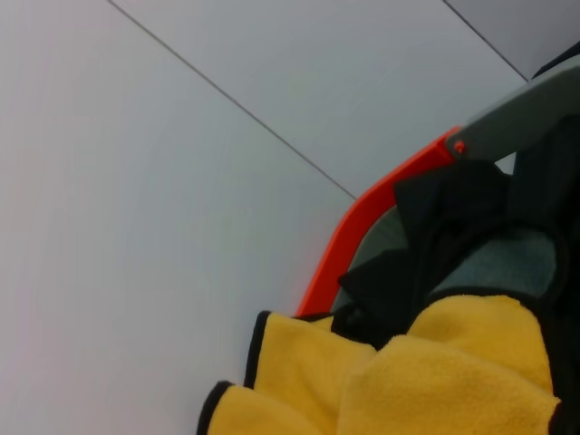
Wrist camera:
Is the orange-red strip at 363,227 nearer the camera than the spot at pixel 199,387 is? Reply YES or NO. NO.
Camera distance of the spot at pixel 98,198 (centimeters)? The depth is 39.8 centimeters.
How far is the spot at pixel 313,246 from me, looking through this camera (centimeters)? Somewhere near 47.7 centimeters.
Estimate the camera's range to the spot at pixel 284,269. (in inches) About 17.9 inches from the camera.
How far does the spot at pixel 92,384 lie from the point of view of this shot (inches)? Roughly 13.8 inches from the viewpoint.
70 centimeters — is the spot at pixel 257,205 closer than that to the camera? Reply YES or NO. YES.
